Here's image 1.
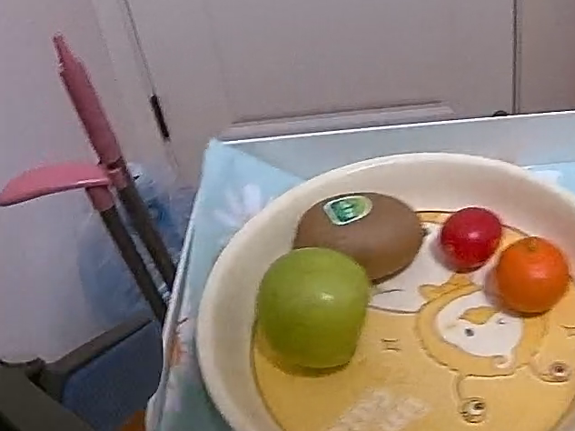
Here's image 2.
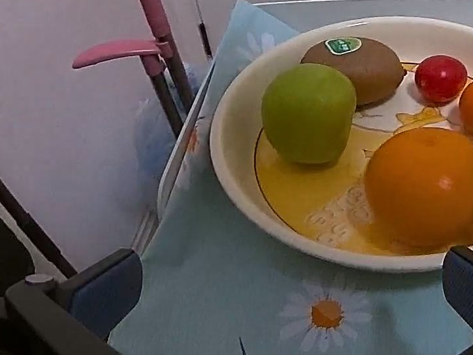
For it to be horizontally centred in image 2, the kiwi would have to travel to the left.
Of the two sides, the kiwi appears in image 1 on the right.
